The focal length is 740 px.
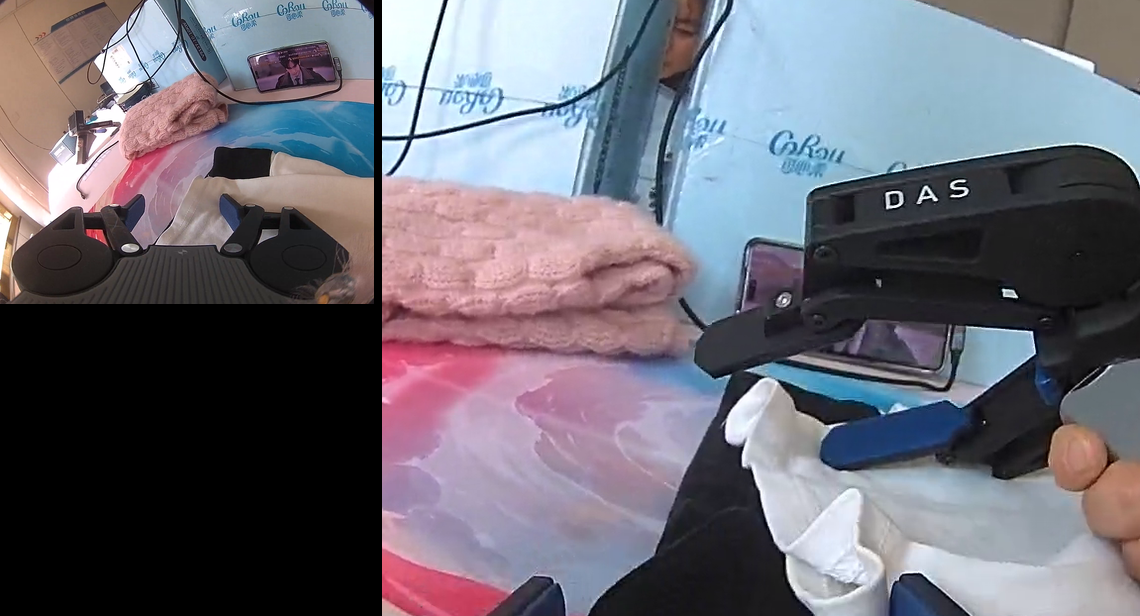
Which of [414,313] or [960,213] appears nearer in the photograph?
[960,213]

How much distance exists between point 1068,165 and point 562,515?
174mm

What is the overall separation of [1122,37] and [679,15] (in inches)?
172.24

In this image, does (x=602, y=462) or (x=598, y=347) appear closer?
(x=602, y=462)

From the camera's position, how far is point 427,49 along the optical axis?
51.9 centimetres

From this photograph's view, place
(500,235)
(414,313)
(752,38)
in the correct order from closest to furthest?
1. (414,313)
2. (500,235)
3. (752,38)

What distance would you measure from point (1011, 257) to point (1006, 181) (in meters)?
0.019

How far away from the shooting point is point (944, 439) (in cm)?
24.8

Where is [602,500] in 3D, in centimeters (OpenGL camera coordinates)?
(-5.1, -6.2, -23.1)

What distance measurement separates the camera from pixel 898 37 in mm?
529

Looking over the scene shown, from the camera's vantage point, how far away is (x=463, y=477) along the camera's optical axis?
22.1 cm

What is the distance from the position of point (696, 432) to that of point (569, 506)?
100 millimetres

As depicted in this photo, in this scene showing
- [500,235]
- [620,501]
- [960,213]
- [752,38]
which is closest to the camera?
[960,213]

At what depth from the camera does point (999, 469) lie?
0.802 ft

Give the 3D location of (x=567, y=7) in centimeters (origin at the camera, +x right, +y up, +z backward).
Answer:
(-14.0, 22.9, -50.9)

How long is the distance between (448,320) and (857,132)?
32.7cm

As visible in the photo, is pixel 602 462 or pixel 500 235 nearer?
pixel 602 462

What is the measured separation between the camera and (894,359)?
0.551m

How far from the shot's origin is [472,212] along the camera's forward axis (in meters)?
0.381

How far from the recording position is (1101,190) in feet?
0.529

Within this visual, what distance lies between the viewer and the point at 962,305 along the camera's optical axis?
0.189 metres

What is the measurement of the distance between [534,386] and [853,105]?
1.079 feet

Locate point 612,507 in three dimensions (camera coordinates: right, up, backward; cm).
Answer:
(-4.8, -6.4, -22.8)
